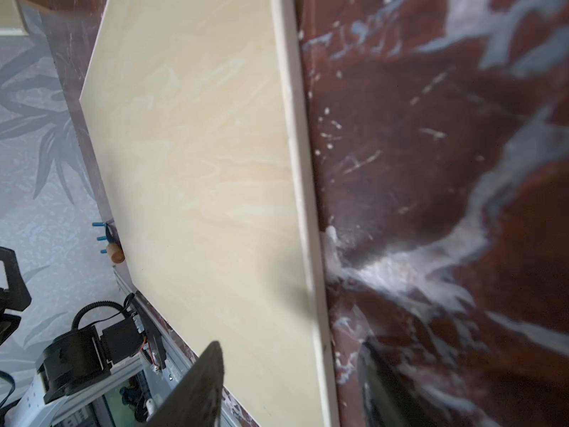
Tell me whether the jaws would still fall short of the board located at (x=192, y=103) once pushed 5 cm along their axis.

yep

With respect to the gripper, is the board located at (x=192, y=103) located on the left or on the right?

left

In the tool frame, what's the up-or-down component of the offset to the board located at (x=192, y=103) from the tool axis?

up 8 cm

